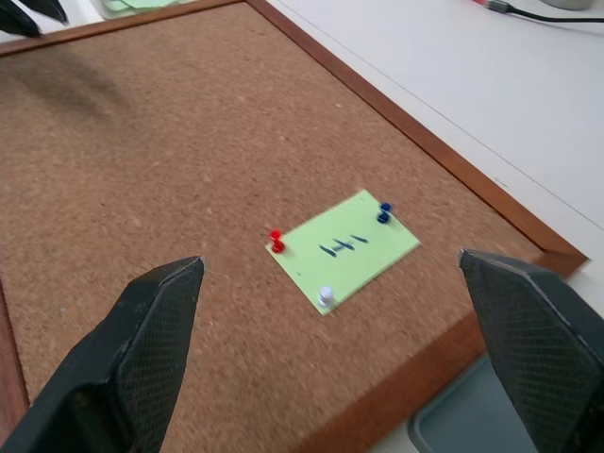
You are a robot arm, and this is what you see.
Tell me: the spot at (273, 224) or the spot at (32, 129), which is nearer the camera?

spot at (273, 224)

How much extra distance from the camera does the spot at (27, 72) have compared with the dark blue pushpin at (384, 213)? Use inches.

2.7

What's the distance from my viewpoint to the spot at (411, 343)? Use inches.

7.1

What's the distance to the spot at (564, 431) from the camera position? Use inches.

2.5

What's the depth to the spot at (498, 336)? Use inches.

3.3

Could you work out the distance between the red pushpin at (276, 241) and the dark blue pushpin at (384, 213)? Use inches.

2.6

